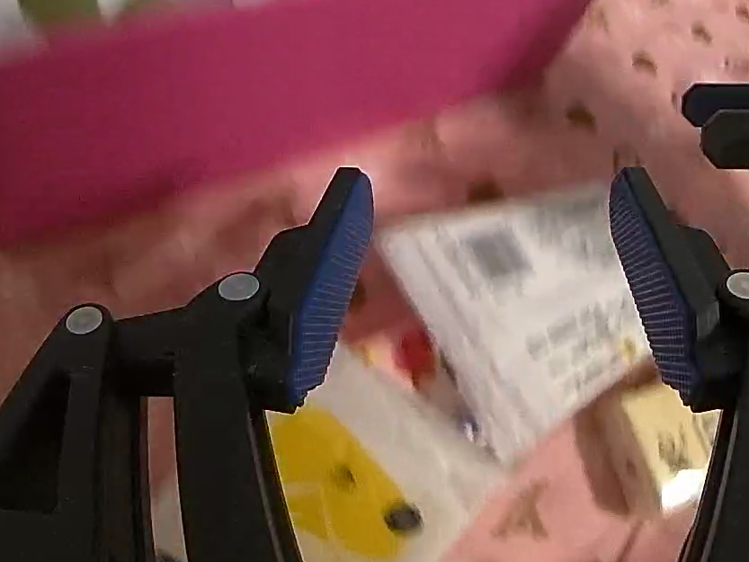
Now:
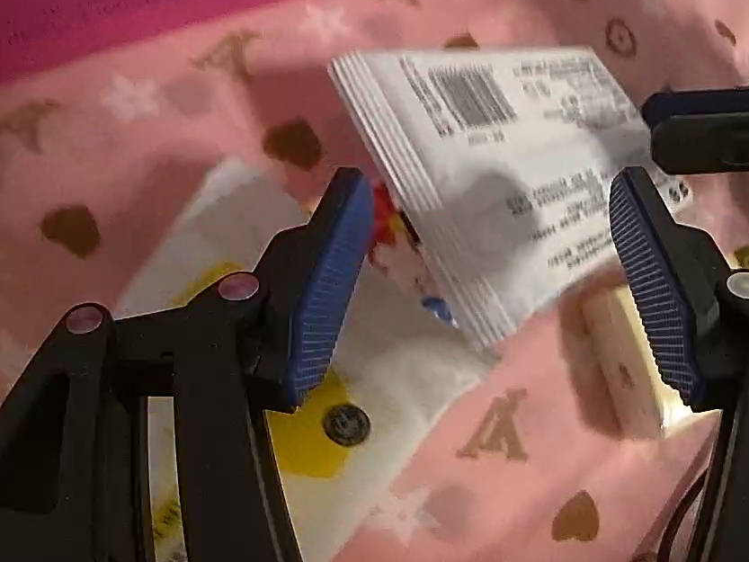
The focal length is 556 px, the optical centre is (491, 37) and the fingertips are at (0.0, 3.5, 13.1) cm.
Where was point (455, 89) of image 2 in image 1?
[481, 250]
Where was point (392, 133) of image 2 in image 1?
[430, 293]
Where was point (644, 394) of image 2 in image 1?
[646, 481]
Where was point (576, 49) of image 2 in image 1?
[587, 185]
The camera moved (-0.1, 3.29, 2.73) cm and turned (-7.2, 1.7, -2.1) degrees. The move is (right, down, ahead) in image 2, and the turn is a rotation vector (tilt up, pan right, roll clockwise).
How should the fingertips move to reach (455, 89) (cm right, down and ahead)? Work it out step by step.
Same point in image 1: (481, 250)
Lens distortion: too large to triangulate
Depth ≈ 15.6 cm
Right of the camera = (x − centre x) × depth ÷ focal length = (455 − 491) × 15.6 ÷ 556 = -1.0 cm
Down from the camera = (y − centre y) × depth ÷ focal length = (89 − 37) × 15.6 ÷ 556 = 1.5 cm
Offset = (right, down, depth) − fingertips = (-1.0, 1.5, 15.6) − (0.0, 3.5, 13.1) = (-1.0, -2.0, 2.5) cm
Would closing now pinch that exact spot? no
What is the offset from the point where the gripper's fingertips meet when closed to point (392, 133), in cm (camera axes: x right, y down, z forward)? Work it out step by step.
Same point in image 1: (430, 293)
Lens distortion: too large to triangulate
Depth ≈ 13.8 cm
Right of the camera = (x − centre x) × depth ÷ focal length = (392 − 491) × 13.8 ÷ 556 = -2.5 cm
Down from the camera = (y − centre y) × depth ÷ focal length = (133 − 37) × 13.8 ÷ 556 = 2.4 cm
Offset = (right, down, depth) − fingertips = (-2.5, 2.4, 13.8) − (0.0, 3.5, 13.1) = (-2.5, -1.1, 0.7) cm
Would closing now pinch that exact spot? maybe
